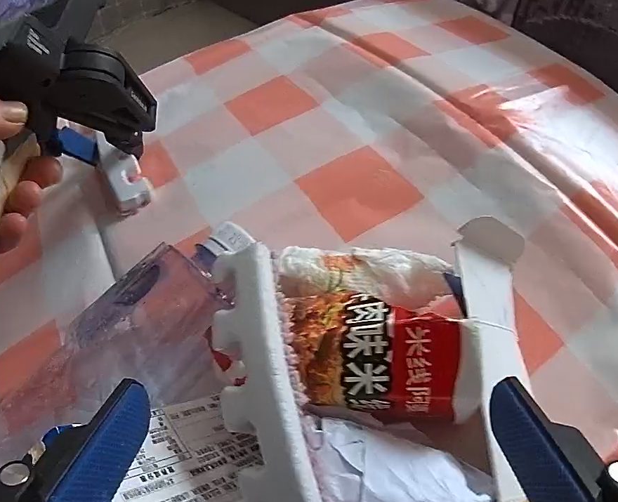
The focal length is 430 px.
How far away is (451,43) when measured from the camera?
13.40 inches

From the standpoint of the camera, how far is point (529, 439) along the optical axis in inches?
3.25

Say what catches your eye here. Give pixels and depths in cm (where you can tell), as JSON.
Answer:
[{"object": "strip", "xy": [126, 182], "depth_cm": 26.3}, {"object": "red paper noodle cup", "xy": [378, 347], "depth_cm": 14.1}, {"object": "blue-and-white carton", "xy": [153, 482], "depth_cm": 12.6}, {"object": "crushed clear plastic bottle", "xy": [133, 327]}]

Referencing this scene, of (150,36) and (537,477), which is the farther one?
(150,36)

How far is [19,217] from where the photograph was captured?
17.7 centimetres

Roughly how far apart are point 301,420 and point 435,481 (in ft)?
0.164

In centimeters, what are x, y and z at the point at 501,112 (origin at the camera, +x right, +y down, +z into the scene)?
(13.3, -9.7, 26.9)

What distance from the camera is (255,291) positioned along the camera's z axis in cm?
15.0

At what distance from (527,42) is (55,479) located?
457mm

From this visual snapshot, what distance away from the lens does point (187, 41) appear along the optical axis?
988 millimetres

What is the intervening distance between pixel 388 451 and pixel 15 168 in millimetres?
213

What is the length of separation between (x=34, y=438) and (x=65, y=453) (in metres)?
0.159

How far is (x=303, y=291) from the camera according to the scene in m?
0.177

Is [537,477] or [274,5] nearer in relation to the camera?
[537,477]

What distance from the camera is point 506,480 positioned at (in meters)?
0.126

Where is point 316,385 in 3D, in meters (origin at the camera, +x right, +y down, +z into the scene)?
(0.002, 0.046, 0.143)

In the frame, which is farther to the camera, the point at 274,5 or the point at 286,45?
the point at 274,5

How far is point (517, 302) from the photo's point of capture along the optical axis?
0.654 feet
